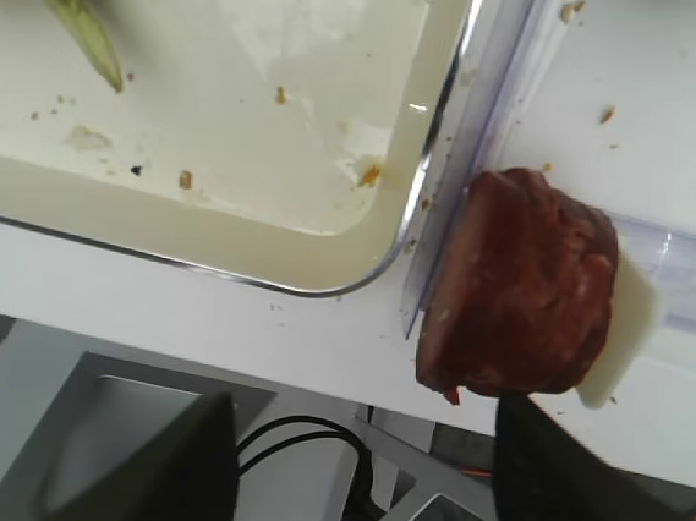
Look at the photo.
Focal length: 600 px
Move the end effector until it points at the tray seen at <279, 275> — how far in each direction, sideways and vertical (cm)?

left by 2.8 cm / up by 0.3 cm

How far must the end effector move forward until its tips are level with the tray seen at <279, 275> (cm)?

8.1 cm

